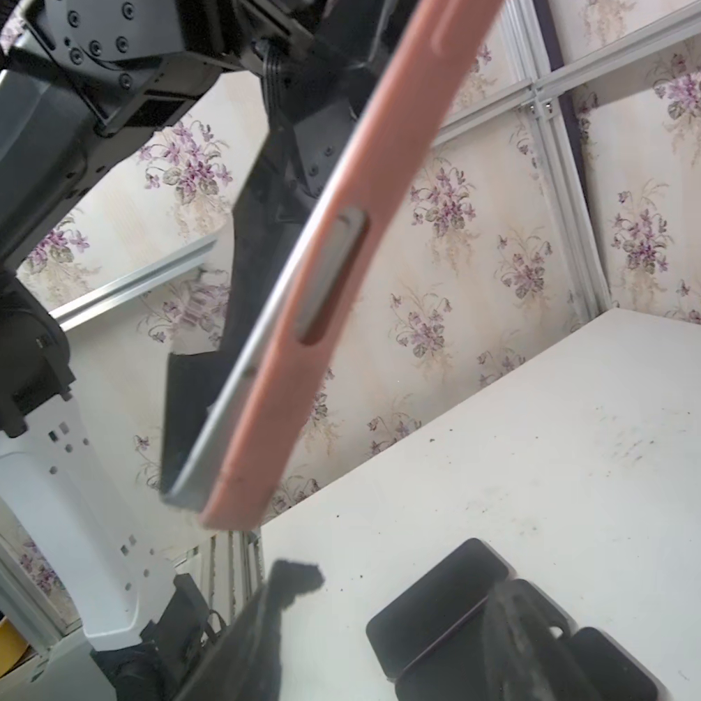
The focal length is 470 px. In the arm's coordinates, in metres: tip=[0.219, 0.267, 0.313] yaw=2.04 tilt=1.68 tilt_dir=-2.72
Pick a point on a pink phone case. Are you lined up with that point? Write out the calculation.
Pink phone case: pixel (243, 490)
Spot straight below the gripper: below the image
Offset right in the image ≈ -0.006 m
Offset up in the image ≈ -0.010 m (as if seen from straight overhead; perspective puts the point's pixel above the landing spot)
Image right, in the arm's axes = (cos(yaw), sin(yaw)) = (cos(2.04), sin(2.04)) = (-0.452, 0.892)
Image up, in the arm's axes = (-sin(yaw), cos(yaw)) = (-0.892, -0.452)
Move = offset right × image right + offset up × image up = -0.006 × (-0.452, 0.892) + (-0.010) × (-0.892, -0.452) = (0.012, -0.001) m
Goal = tip + move = (0.219, 0.267) + (0.012, -0.001) = (0.231, 0.266) m
Length of the move = √(0.012² + (-0.001)²) = 0.012 m
Lined up (within 0.02 m)? 0.012 < 0.02, so yes
